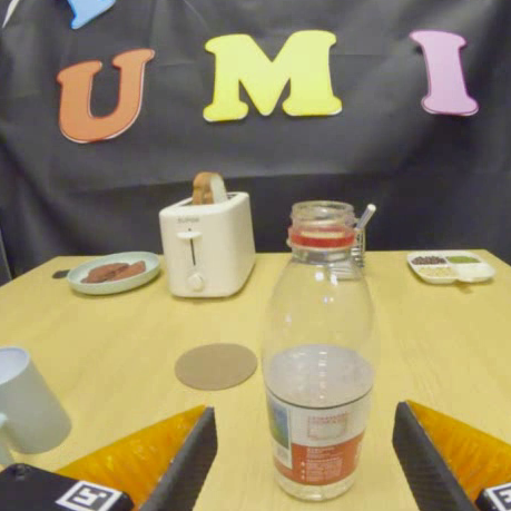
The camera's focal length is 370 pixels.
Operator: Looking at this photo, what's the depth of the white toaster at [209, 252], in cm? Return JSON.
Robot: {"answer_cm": 57.4}
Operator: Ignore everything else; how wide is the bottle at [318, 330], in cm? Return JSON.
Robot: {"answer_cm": 6.0}
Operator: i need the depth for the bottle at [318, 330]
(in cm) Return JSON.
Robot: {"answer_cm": 17.6}
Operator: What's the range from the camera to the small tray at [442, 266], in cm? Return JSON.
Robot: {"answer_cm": 66.3}
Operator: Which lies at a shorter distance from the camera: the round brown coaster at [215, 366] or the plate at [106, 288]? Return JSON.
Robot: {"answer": "round brown coaster"}
